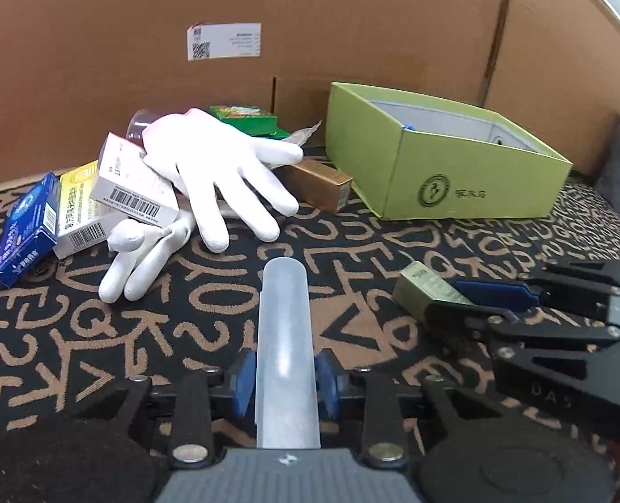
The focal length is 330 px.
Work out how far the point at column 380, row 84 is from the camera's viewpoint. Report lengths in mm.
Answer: 395
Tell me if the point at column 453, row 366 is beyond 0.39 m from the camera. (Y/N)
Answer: N.
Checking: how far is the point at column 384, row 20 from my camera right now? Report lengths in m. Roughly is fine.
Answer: 0.34
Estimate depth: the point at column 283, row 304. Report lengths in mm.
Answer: 166
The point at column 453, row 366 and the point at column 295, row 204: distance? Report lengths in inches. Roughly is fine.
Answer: 6
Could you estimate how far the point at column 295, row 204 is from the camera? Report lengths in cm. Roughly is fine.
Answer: 25
